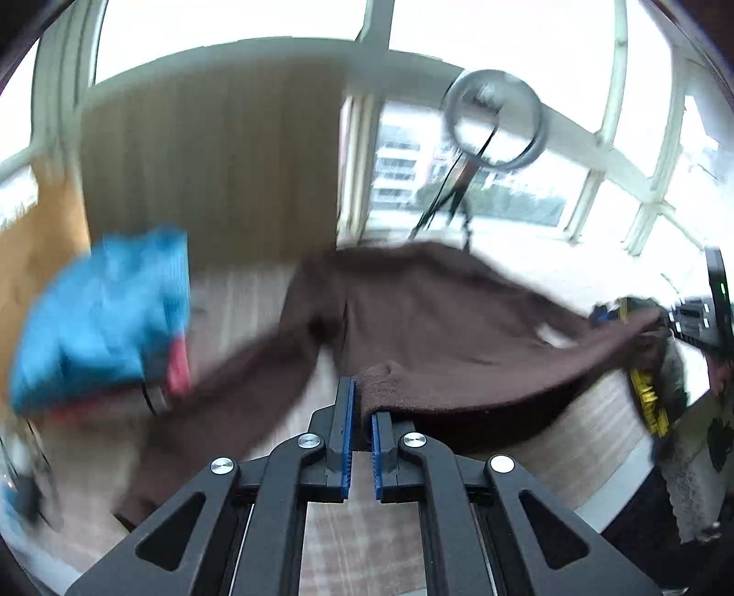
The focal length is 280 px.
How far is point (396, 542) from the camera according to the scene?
21.2cm

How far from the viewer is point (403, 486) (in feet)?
0.210

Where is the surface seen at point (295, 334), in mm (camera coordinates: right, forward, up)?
(-93, 374, -35)

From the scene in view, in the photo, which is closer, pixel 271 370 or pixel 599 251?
pixel 271 370

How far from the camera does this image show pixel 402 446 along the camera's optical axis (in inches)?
2.94

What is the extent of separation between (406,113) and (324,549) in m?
0.762

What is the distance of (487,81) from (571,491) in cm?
75.8

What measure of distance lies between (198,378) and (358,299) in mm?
270

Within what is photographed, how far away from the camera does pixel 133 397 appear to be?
25.5 cm

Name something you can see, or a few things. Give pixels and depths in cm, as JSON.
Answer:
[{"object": "pink checked cloth", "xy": [256, 294], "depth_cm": 46.4}, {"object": "tripod", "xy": [495, 124], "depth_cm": 50.4}]

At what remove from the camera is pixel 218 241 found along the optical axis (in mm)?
450

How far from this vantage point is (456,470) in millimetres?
62

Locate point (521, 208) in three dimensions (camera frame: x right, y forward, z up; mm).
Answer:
(529, 795, 335)

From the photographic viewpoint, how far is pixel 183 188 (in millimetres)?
379

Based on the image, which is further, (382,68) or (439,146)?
(439,146)

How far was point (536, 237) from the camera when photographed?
79.4 centimetres

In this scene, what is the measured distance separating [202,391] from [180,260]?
0.177m

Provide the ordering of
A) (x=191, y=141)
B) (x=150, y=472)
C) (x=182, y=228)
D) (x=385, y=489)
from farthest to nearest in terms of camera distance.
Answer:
(x=182, y=228), (x=191, y=141), (x=150, y=472), (x=385, y=489)
